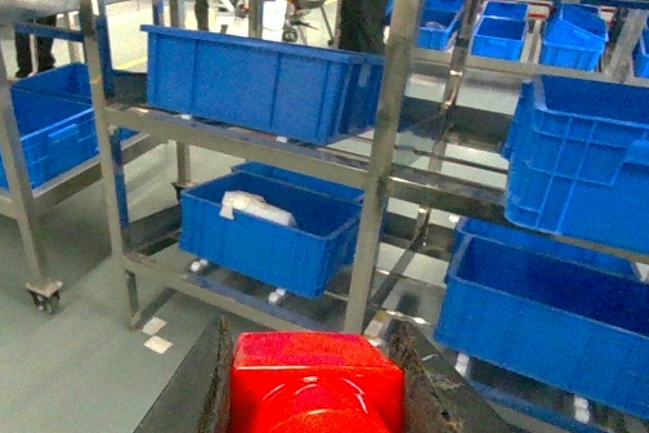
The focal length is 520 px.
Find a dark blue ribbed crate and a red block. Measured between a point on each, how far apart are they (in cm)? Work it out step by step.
Dark blue ribbed crate: at (263, 79), depth ≈ 103.3 cm
Red block: at (317, 424), depth ≈ 7.7 cm
Gap across the image ≈ 32.3 cm
Depth gap = 103.3 − 7.7 = 95.6 cm
Straight-line distance = √(gap across the image² + depth gap²) = √(32.3² + 95.6²) = 100.9 cm
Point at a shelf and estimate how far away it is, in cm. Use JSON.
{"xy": [390, 123], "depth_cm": 86.3}
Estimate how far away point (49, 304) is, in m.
1.58
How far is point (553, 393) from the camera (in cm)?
115.2
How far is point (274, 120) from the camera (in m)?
1.05
